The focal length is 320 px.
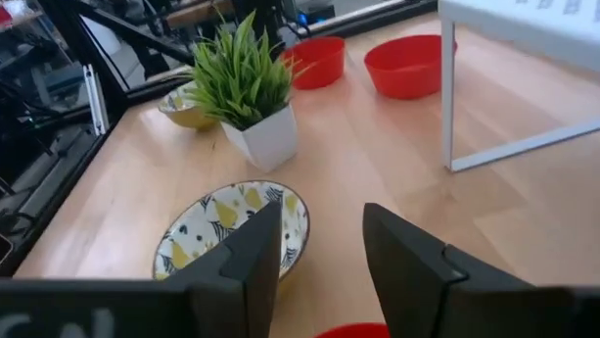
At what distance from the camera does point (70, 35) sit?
0.674 m

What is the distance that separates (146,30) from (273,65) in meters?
0.573

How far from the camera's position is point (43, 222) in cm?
41.4

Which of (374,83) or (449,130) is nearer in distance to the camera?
(449,130)

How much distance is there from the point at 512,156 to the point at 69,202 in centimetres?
54.4

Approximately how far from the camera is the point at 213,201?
0.910 ft

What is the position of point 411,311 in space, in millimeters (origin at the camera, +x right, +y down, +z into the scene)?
(25, 32, 73)

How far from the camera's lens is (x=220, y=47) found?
331 mm

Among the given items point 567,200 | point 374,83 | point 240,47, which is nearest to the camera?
point 567,200

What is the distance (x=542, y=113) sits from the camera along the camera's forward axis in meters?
0.345

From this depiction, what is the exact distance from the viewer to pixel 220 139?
468 millimetres

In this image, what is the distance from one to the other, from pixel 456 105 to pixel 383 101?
0.303ft

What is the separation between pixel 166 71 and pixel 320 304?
0.784 metres

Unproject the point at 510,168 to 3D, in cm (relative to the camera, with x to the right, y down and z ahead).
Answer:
(19.7, -0.1, 30.0)

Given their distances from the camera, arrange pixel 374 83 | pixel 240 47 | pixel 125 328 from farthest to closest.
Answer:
pixel 374 83 → pixel 240 47 → pixel 125 328

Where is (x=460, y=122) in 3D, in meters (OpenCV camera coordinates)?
(0.182, -0.052, 0.365)

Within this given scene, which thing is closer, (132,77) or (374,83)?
(374,83)

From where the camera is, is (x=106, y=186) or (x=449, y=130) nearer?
(x=449, y=130)

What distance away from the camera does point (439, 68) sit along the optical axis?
0.409 metres

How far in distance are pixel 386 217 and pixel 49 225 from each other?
472 millimetres

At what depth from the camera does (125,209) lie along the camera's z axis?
386 millimetres

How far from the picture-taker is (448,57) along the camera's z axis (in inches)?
9.79

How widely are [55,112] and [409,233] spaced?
997mm
